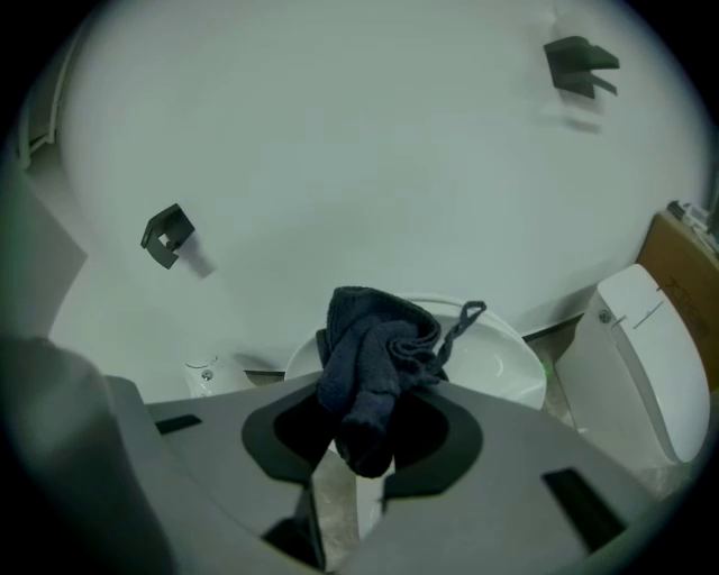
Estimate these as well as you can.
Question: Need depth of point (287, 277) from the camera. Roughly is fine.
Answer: Around 48 cm

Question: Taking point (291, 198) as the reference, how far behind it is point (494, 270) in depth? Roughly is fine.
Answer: Around 8 cm

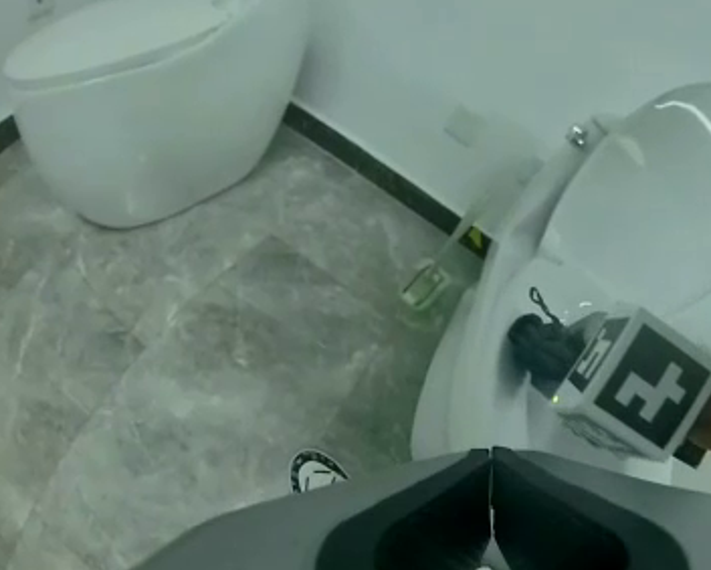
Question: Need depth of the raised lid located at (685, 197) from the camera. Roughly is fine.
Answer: Around 28 cm

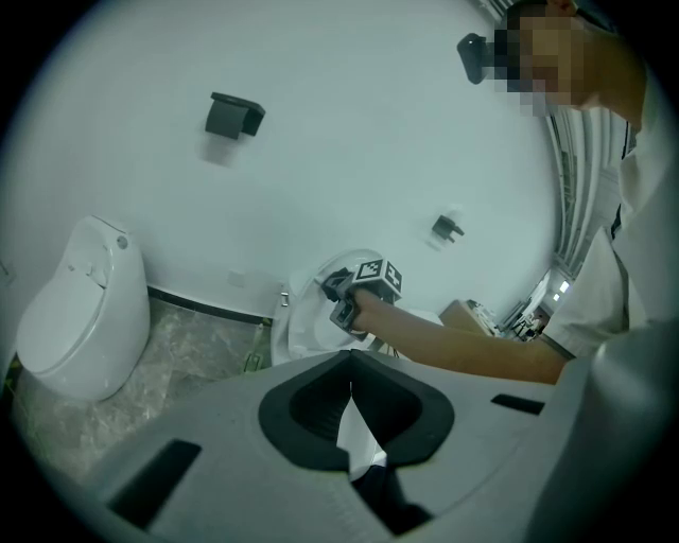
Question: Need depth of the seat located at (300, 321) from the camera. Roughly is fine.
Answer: Around 52 cm

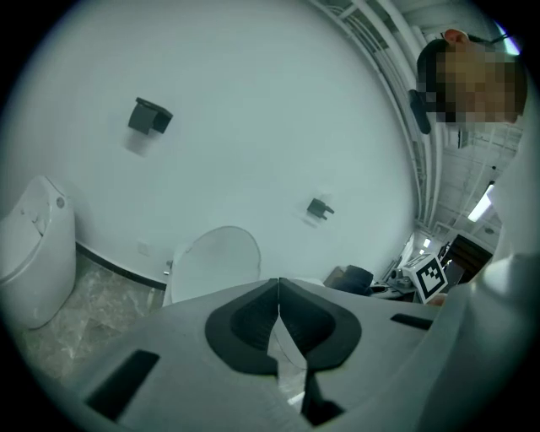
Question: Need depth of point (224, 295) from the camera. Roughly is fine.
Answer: Around 8 cm

